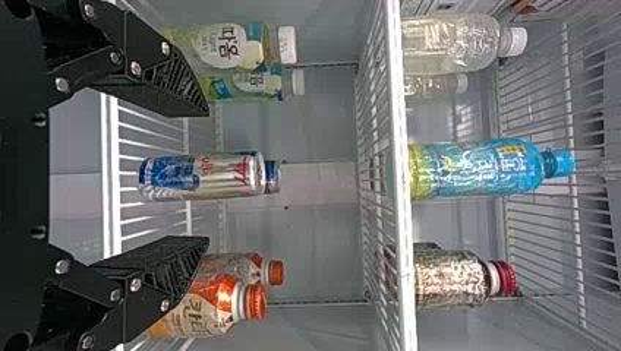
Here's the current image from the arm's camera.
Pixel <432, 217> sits 64.4 cm from the camera.
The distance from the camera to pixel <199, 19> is 43.1 cm.
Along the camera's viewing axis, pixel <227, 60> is 34.7 cm out.
